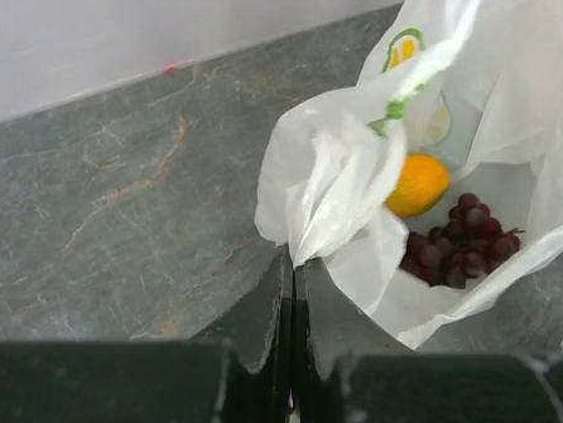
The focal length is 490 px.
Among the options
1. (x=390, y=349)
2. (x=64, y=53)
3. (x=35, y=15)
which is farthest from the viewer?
(x=64, y=53)

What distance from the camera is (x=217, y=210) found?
1.663ft

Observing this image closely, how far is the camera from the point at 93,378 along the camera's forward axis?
33 mm

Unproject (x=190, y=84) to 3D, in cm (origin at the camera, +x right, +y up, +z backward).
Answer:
(-10.0, 14.1, -54.1)

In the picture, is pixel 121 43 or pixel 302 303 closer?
pixel 302 303

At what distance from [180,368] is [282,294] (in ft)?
0.237

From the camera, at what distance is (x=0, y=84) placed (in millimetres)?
480

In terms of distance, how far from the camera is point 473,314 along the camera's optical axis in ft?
1.602

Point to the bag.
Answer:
[543,79]

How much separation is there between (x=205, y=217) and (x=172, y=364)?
18.76 inches

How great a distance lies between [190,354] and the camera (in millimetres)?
34

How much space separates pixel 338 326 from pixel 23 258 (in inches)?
18.97

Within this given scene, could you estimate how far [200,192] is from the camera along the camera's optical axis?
511 millimetres

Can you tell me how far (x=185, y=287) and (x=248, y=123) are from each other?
0.185 meters

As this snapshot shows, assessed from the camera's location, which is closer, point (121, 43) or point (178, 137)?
point (121, 43)

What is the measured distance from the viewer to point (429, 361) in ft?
0.109

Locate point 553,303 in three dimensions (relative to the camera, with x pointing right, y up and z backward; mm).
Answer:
(280, -94, -493)

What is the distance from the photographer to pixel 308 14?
0.543 meters
